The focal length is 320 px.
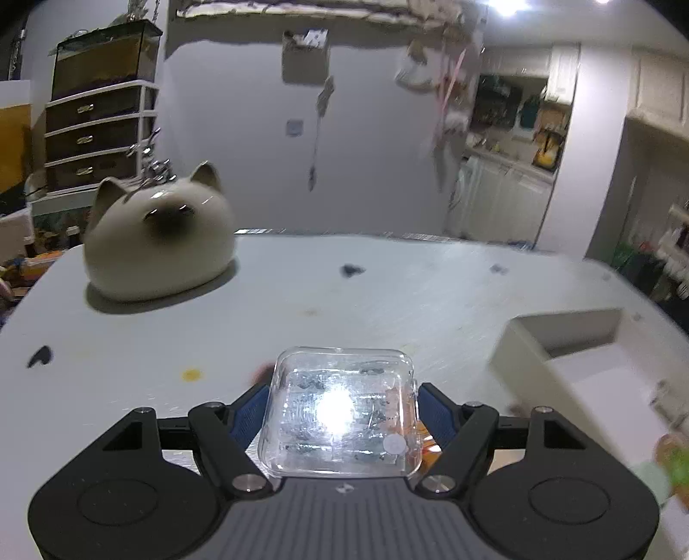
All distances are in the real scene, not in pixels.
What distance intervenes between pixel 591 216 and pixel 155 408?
2.171m

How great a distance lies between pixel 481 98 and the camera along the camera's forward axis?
270.0cm

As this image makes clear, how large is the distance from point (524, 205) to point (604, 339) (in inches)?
83.52

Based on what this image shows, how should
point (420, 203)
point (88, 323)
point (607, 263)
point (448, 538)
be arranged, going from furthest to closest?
point (607, 263) → point (420, 203) → point (88, 323) → point (448, 538)

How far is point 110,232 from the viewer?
0.774ft

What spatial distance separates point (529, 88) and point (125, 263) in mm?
3276

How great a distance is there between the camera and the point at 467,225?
2696 millimetres

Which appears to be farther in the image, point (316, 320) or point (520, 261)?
point (520, 261)

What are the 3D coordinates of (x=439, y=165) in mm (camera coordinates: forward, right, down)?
(1143, 379, -589)

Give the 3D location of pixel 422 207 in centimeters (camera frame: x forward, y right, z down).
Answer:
(123.5, 32.1, -43.4)

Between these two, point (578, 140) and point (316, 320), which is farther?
point (578, 140)

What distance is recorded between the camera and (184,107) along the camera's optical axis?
2.595 feet

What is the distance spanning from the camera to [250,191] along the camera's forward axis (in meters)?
1.029

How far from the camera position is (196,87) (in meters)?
0.763

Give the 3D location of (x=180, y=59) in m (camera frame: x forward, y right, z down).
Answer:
(0.682, -0.521, -0.812)

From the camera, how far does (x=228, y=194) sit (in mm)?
1007

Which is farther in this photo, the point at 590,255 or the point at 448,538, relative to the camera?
the point at 590,255

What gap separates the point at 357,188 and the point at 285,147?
0.304 meters

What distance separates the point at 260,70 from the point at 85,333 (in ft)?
3.211

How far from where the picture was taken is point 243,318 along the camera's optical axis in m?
0.289

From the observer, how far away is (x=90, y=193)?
0.618 metres

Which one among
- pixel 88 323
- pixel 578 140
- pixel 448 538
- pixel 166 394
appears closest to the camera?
pixel 448 538

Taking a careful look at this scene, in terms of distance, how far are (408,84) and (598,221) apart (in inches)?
55.84
